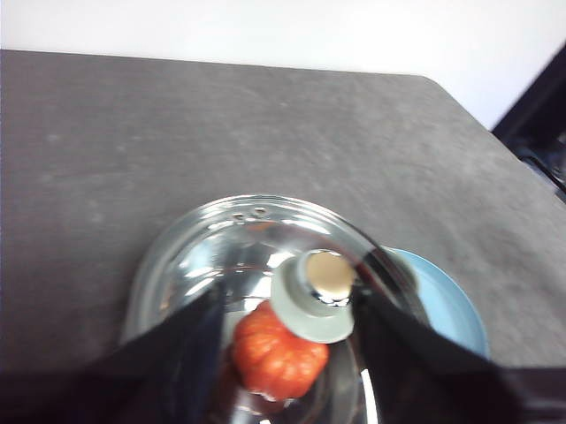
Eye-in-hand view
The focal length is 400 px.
Distance and direction, both horizontal and vertical, from the gripper's aim to the pumpkin at (x=279, y=364) (millimeters)? Return JSON. Count left and up as positive.
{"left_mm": 7, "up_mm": -143}

Does the TCP fall short of the pumpkin at (x=279, y=364) after 200 millimetres along its heading? Return JSON.
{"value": false}

